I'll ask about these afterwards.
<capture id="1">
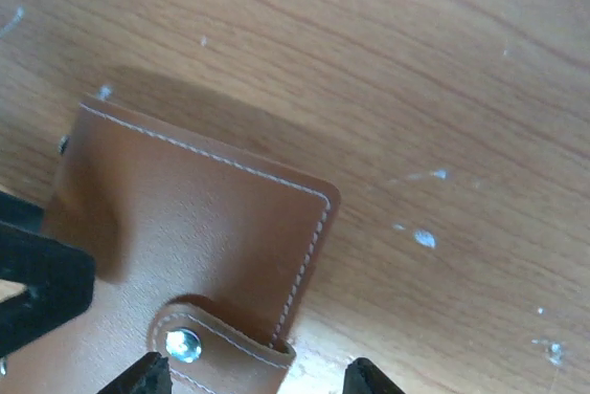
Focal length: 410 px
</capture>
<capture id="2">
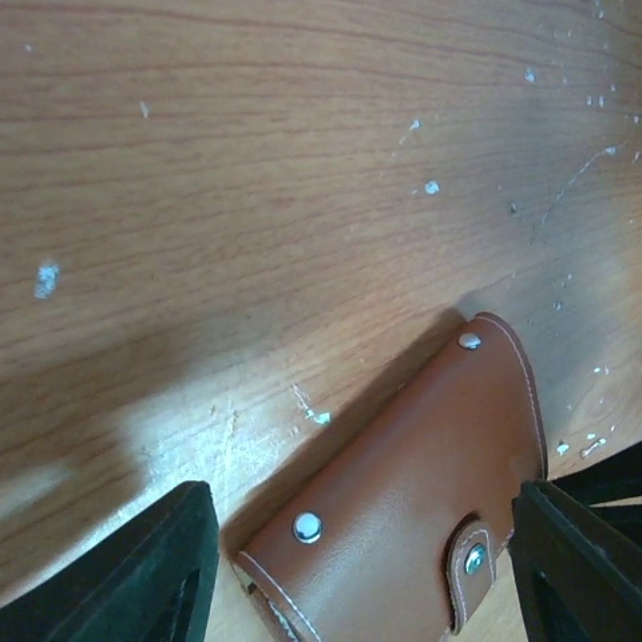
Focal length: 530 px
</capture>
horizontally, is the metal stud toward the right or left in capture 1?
Left
